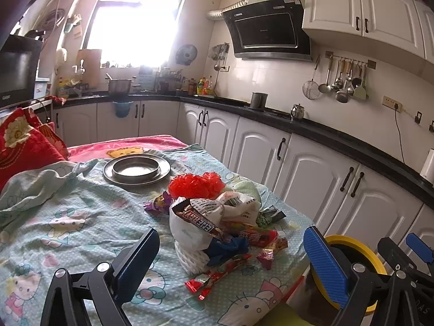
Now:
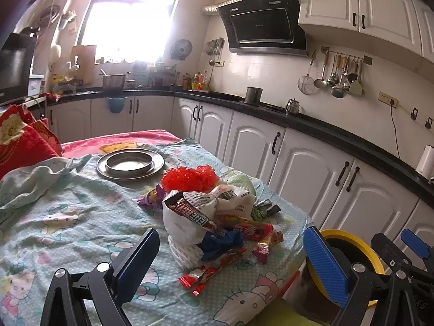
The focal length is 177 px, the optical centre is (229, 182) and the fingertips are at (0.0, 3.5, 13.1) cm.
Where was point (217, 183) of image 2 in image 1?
[223, 190]
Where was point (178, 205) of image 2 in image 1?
[185, 212]
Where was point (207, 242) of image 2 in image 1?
[213, 248]
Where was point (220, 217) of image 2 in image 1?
[226, 224]
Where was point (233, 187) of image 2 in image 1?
[239, 194]
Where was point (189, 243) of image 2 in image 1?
[195, 248]
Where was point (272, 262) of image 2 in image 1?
[276, 268]
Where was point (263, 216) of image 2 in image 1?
[268, 223]
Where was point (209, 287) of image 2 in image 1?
[214, 292]
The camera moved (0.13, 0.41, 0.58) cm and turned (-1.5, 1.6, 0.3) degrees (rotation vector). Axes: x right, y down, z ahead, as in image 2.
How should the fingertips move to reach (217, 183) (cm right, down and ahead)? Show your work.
Match in image 1: (223, 190)
Lens distortion: small
Without the rotation = (223, 190) rotated by (1.5, -1.6, -0.3) degrees = (218, 185)
Disparity in y = 185 - 183 = 2 px, too small to triangulate
Depth by eye ≈ 37.3 cm
Right of the camera = (x - centre x) · depth / focal length = (217 - 229) · 37.3 / 177 = -2.5 cm
Down from the camera = (y - centre y) · depth / focal length = (183 - 182) · 37.3 / 177 = 0.2 cm
Offset = (right, down, depth) - fingertips = (-2.5, 0.2, 37.3) - (0.0, 3.5, 13.1) = (-2.5, -3.3, 24.2) cm
Between the fingers? no
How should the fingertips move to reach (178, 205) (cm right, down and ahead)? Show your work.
Match in image 1: (185, 212)
Lens distortion: small
Without the rotation = (185, 212) rotated by (1.5, -1.6, -0.3) degrees = (180, 208)
Disparity in y = 208 - 205 = 3 px, too small to triangulate
Depth by eye ≈ 21.1 cm
Right of the camera ≈ -6.3 cm
Down from the camera ≈ 2.8 cm
Offset = (right, down, depth) - fingertips = (-6.3, 2.8, 21.1) - (0.0, 3.5, 13.1) = (-6.3, -0.7, 8.0) cm
Between the fingers? no
